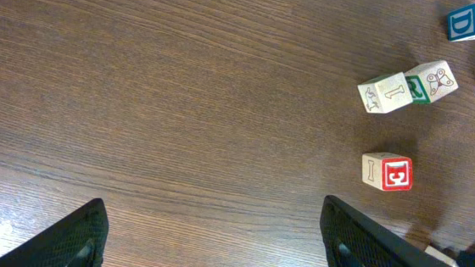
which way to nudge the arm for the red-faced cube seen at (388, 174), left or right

Right

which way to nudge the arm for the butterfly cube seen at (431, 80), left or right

Right

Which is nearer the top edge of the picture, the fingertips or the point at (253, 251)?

The fingertips

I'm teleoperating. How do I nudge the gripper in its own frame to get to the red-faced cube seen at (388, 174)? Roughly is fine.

Right: 16 centimetres, down: 9 centimetres, forward: 13 centimetres

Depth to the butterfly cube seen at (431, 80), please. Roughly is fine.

Roughly 25 centimetres

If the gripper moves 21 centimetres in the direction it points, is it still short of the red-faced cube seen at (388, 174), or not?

No

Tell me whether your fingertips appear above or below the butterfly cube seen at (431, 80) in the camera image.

Below

